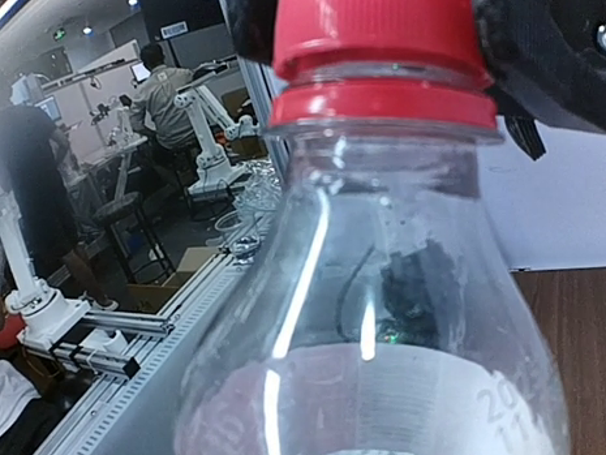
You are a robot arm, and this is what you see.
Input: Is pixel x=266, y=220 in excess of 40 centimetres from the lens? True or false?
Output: True.
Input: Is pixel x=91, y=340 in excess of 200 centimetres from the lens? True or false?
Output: False.
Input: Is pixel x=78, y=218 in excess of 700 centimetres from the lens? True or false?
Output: False.
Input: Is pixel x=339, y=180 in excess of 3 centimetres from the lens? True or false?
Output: True.
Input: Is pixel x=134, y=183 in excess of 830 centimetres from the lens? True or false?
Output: False.
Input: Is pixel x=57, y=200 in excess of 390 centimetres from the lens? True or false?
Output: False.
